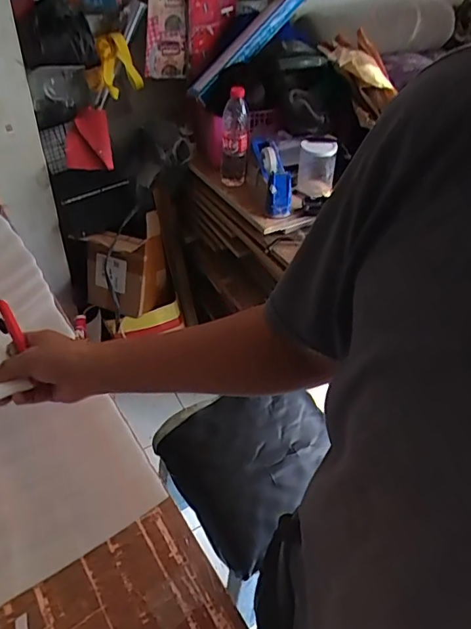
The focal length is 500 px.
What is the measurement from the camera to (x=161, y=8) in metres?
1.062

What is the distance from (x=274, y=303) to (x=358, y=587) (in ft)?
0.747

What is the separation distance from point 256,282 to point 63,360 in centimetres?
89.1

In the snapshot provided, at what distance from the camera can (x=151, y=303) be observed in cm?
145.8

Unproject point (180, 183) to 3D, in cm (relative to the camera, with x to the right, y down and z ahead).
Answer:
(-14.2, -33.6, 127.7)

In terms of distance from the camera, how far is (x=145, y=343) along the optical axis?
0.553m

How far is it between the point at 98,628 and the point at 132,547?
0.274 feet

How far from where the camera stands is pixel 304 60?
46.38 inches

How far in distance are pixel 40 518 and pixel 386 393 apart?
18.49 inches

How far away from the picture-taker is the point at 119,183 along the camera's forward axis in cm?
123.0

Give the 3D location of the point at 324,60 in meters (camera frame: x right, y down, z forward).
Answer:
(0.216, -0.617, 1.209)

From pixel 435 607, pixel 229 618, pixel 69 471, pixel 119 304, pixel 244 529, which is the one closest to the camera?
pixel 435 607

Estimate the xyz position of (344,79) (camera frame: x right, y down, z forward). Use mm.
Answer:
(254, -546, 1158)

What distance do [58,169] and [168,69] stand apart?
14.99 inches

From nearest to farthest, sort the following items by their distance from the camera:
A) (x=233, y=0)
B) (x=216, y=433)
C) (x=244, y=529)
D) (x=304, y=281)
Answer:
(x=304, y=281)
(x=244, y=529)
(x=216, y=433)
(x=233, y=0)

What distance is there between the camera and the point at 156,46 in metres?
1.114

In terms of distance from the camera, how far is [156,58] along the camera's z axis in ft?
3.726

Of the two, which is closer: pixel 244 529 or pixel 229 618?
pixel 229 618

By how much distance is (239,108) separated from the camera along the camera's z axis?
1081 mm

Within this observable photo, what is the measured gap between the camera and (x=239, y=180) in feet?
3.933

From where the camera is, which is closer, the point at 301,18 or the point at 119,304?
the point at 301,18

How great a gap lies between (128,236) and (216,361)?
2.654 feet

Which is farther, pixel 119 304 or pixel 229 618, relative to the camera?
pixel 119 304
